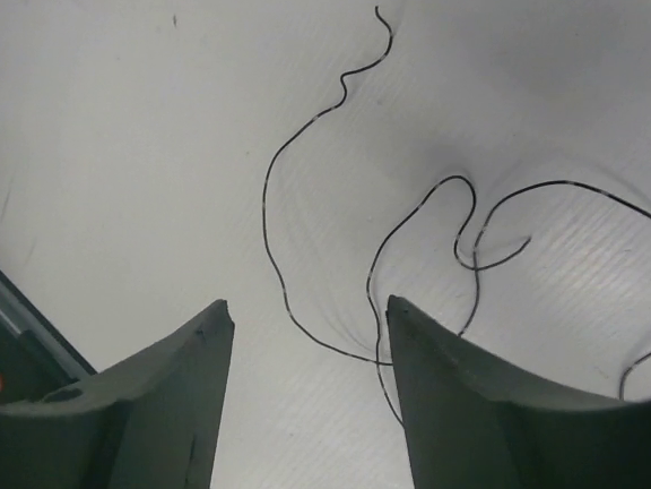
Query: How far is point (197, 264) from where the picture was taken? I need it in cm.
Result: 29.1
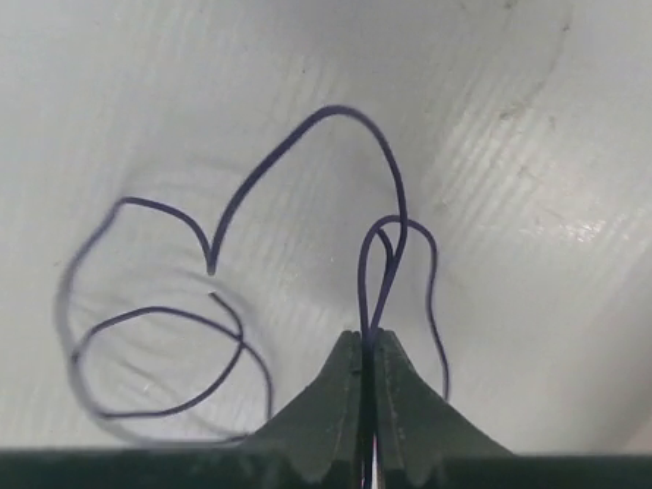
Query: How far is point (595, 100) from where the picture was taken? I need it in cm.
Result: 16.1
